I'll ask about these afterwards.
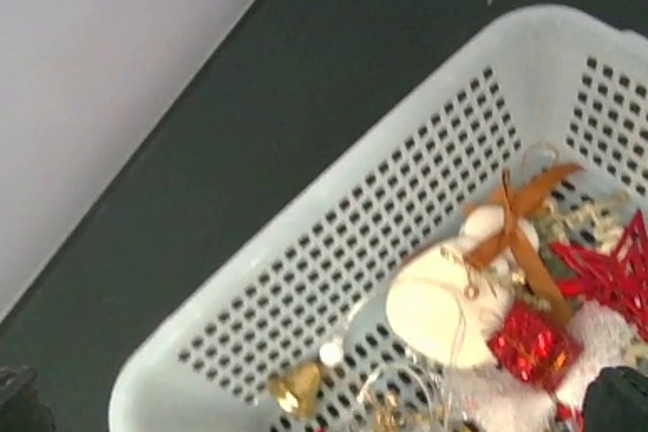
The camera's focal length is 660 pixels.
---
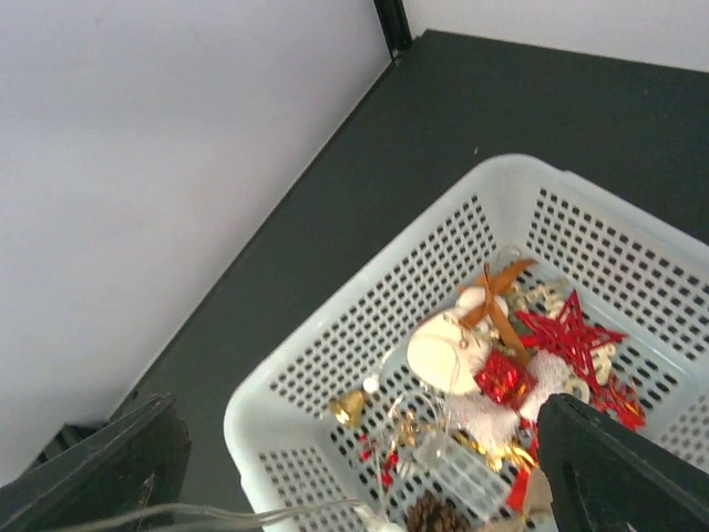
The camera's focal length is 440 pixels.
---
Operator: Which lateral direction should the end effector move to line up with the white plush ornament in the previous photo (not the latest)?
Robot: Right
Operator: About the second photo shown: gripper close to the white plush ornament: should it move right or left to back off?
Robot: Left
